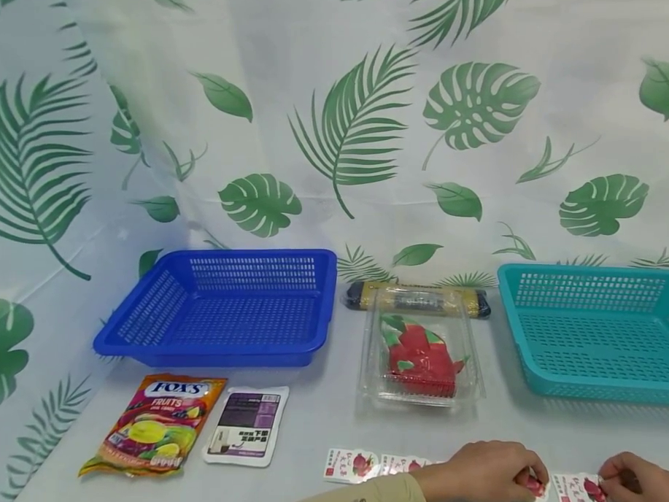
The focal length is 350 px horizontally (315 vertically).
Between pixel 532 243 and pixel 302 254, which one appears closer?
pixel 532 243

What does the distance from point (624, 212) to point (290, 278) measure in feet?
2.076

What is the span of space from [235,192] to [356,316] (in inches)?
13.27

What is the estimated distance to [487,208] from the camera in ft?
1.906

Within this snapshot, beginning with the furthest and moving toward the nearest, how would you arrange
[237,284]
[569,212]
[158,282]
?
1. [237,284]
2. [158,282]
3. [569,212]

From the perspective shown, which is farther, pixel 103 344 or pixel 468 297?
pixel 468 297

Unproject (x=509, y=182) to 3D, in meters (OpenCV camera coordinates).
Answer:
(0.283, -0.122, 0.547)

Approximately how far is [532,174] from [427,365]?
0.354m

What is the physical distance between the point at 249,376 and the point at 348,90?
0.508 m

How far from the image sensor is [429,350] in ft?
1.637

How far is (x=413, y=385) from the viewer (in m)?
0.489

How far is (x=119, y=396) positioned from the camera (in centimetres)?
61.1

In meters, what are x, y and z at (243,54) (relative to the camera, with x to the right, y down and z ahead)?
(-0.122, -0.296, 0.496)

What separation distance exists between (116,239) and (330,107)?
0.419 metres

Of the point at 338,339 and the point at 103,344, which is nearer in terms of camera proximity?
the point at 103,344

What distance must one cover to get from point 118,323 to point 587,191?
2.575 ft

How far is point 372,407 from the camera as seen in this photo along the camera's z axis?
529 mm

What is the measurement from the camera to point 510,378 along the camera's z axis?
54.3 centimetres

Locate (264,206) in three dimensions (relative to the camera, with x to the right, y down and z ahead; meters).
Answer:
(-0.128, -0.091, 0.664)

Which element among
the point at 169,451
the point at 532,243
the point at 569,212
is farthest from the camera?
the point at 532,243

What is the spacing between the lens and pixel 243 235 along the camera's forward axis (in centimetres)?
69.8

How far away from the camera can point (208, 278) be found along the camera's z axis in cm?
77.4

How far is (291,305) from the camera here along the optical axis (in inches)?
28.84
